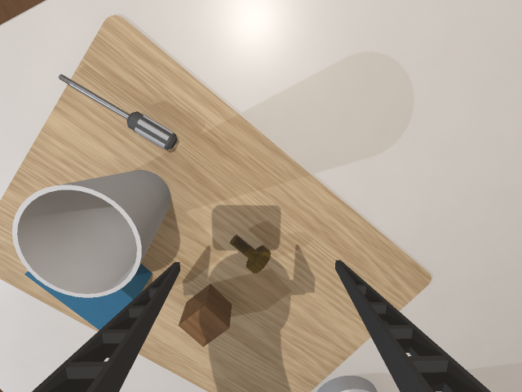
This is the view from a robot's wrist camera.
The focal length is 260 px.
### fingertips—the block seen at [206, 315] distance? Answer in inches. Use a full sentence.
The gap between the jaw tips and the block seen at [206, 315] is about 6.2 inches.

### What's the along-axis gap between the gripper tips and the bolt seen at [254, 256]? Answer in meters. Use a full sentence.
The fingertips would draw even with the bolt seen at [254, 256] after a forward move of 0.117 meters.

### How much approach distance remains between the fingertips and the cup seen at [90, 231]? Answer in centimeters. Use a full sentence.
The along-axis distance from the fingertips to the cup seen at [90, 231] works out to 7.9 centimeters.

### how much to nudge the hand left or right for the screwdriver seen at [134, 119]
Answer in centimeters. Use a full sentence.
In the left-right direction, the screwdriver seen at [134, 119] is displaced from the claw by 10.8 centimeters to the left.

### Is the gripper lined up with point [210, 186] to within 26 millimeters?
No.

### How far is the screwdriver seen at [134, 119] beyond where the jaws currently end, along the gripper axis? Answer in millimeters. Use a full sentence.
The forward offset of the screwdriver seen at [134, 119] from the gripper's fingertips along the gripper's axis is 109 millimeters.

